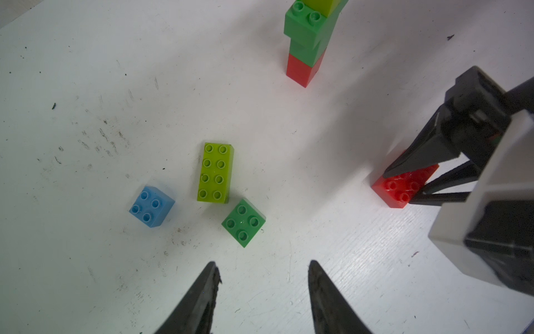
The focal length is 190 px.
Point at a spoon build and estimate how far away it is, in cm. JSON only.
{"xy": [303, 37], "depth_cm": 16.5}
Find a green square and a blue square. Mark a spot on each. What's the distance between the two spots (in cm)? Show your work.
Green square: pixel (244, 222), depth: about 18.3 cm
Blue square: pixel (151, 206), depth: about 20.5 cm
Gap across the image: about 10.4 cm
Depth gap = 20.5 - 18.3 = 2.2 cm
Total distance = sqrt(gap across the image^2 + depth gap^2) = sqrt(10.4^2 + 2.2^2) = 10.6 cm
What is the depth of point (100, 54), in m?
0.267
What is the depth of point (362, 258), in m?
0.209
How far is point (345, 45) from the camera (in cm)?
25.7
